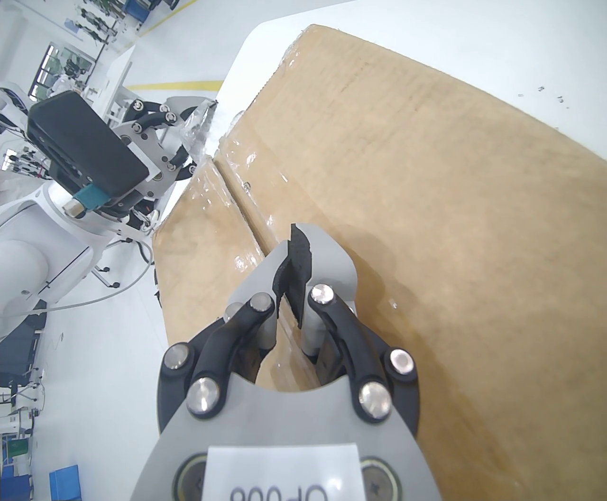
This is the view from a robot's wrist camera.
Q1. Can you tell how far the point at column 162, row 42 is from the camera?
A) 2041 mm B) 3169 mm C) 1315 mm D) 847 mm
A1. B

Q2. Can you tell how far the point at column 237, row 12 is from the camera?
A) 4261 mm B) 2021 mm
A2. B

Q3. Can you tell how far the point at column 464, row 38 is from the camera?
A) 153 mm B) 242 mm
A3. B

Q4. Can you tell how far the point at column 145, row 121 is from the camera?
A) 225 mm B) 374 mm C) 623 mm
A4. A

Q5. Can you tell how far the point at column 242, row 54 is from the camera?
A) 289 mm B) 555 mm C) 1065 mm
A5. B

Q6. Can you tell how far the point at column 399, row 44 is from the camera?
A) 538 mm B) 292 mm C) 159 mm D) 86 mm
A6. B

